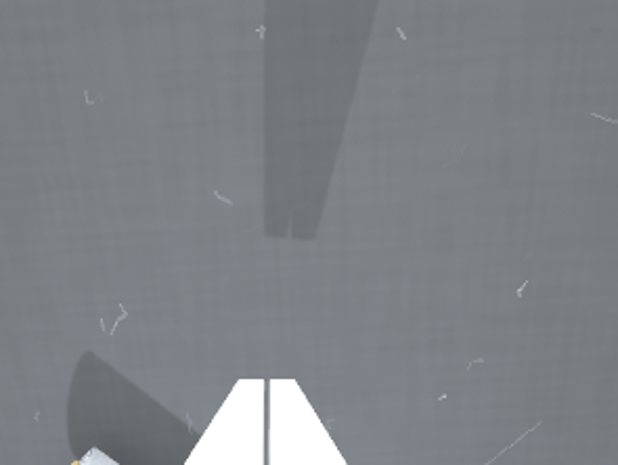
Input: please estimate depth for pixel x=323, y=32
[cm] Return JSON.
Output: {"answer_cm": 10.6}
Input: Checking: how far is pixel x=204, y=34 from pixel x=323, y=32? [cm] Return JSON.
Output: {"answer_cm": 2.2}
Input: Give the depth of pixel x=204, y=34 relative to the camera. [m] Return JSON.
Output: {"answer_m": 0.105}
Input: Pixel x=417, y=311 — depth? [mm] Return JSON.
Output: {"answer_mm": 114}
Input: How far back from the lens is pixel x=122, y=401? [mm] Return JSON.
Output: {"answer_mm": 114}
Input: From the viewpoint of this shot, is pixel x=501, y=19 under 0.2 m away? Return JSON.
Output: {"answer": true}
